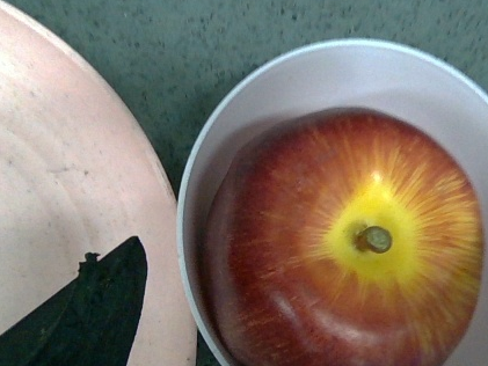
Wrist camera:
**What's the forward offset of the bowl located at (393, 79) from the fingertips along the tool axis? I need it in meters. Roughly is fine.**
0.06

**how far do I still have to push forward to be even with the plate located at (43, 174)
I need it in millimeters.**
52

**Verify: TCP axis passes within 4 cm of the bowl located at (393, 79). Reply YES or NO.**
YES

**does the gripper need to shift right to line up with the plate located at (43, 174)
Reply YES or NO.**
NO

